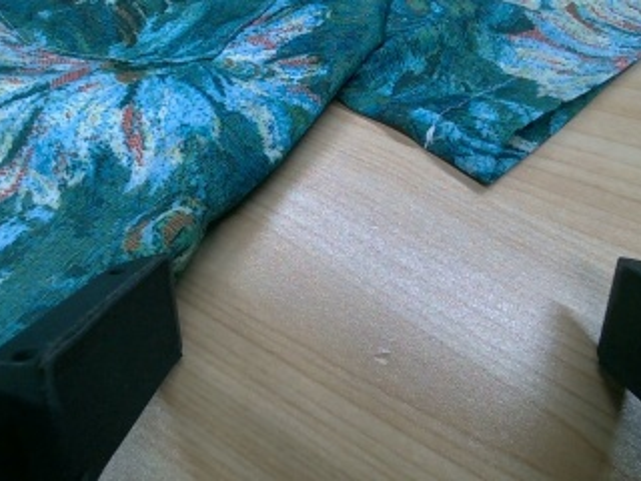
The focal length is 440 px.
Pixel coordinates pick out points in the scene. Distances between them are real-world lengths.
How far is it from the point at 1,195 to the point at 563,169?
0.479 ft

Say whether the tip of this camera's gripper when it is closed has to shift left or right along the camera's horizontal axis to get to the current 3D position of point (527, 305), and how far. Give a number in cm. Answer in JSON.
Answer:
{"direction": "right", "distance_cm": 3.2}

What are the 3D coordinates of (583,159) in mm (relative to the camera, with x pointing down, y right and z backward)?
(-22, 72, -115)

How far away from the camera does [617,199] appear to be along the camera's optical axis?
0.11m

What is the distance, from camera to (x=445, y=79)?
129mm

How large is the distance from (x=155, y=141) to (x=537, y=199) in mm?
97

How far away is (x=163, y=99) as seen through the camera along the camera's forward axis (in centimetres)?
11.3

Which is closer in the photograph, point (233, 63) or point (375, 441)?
point (375, 441)

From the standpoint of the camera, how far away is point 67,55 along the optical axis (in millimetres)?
135

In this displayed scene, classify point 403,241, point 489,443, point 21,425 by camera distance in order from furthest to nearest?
point 403,241 > point 489,443 > point 21,425

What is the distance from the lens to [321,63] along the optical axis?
12.3 cm

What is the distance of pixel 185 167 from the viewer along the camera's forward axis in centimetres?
10.1

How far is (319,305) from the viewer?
0.10 meters

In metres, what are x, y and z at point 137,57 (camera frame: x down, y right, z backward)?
(-0.056, -0.055, -0.135)

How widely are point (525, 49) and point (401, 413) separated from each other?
0.381 ft

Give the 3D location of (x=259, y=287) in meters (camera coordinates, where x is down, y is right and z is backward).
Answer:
(0.011, -0.014, -0.103)

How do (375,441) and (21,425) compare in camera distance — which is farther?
(375,441)

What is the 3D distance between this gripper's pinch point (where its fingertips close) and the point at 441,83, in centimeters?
6.0

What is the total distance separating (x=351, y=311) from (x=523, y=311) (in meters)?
0.04

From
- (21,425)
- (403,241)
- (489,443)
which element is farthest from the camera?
(403,241)

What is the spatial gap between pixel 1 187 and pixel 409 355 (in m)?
0.11

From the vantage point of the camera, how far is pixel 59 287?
98 mm

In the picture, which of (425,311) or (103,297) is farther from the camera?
(425,311)

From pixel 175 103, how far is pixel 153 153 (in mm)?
15

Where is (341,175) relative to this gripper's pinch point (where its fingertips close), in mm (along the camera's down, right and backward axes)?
(-24, -10, -5)

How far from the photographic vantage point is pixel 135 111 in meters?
0.11

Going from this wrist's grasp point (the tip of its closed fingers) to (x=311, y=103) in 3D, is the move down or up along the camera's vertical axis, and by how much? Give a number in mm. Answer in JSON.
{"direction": "up", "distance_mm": 43}
